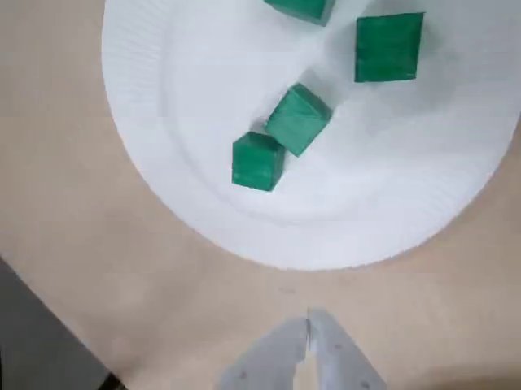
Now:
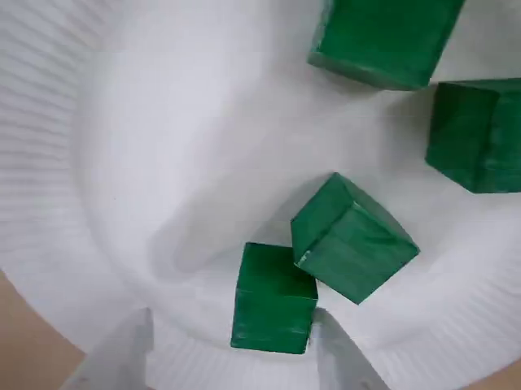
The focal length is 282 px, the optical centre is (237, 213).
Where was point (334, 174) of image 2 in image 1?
[296, 83]
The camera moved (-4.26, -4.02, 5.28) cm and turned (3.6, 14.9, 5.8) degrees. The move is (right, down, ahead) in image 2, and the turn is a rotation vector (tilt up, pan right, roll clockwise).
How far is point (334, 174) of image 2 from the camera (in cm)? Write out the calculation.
In image 1: (296, 83)
Lens distortion: small
Without the rotation = (296, 83) rotated by (-3.6, -14.9, -5.8) degrees = (209, 104)
Disparity in x = 209 - 334 = -125 px
Pixels from centre = 209 - 237 = -28 px
Depth = (focal length * move right - pixels from centre * move ahead) / disparity = (282 * (-4.26) - (-28) * 5.28) / (-125) = (-1201.32 - (-147.84)) / (-125) = -1053.48 / (-125) = 8.4 cm
